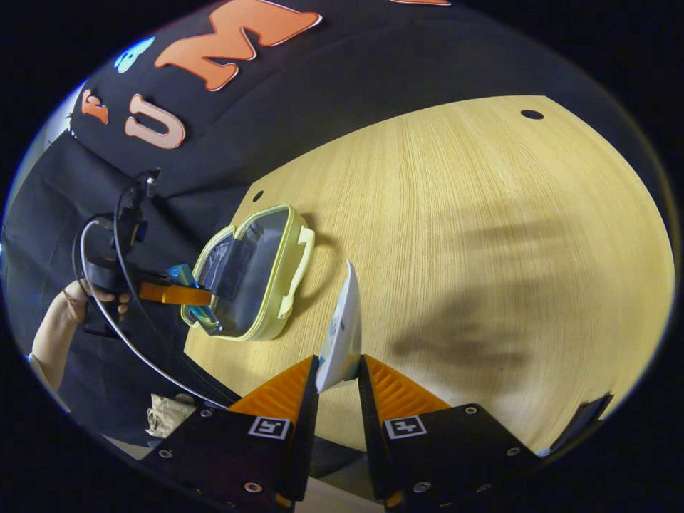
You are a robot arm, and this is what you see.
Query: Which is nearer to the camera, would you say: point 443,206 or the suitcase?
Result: point 443,206
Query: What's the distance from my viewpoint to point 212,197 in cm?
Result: 86.4cm
